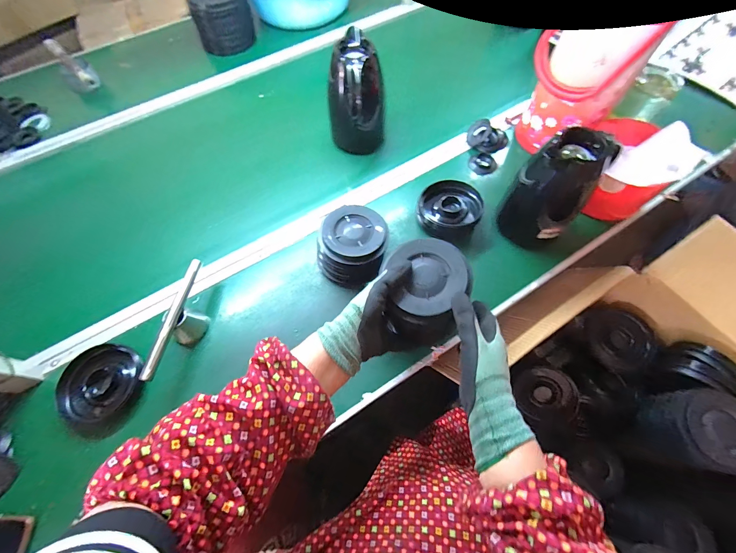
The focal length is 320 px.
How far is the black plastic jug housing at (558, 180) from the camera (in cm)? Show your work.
Edge pixels: (591, 128), (515, 244)
Actual size across the view ≈ 24.5 cm
Size in the image = √((591 - 515)² + (244 - 128)²) = 139 px
Distance = focal length · actual size / size in the image = 320 · 24.5 / 139 = 56.4 cm
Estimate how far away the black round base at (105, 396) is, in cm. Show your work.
Edge pixels: (100, 344), (100, 437)
Actual size across the view ≈ 14.6 cm
Size in the image = 437 - 344 = 93 px
Distance = focal length · actual size / size in the image = 320 · 14.6 / 93 = 50.2 cm
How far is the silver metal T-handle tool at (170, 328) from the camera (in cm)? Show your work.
Edge pixels: (200, 261), (143, 382)
Actual size across the view ≈ 22.4 cm
Size in the image = √((200 - 143)² + (382 - 261)²) = 134 px
Distance = focal length · actual size / size in the image = 320 · 22.4 / 134 = 53.5 cm
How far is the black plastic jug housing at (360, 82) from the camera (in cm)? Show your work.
Edge pixels: (353, 25), (358, 155)
Actual size across the view ≈ 27.2 cm
Size in the image = √((358 - 353)² + (155 - 25)²) = 130 px
Distance = focal length · actual size / size in the image = 320 · 27.2 / 130 = 67.0 cm
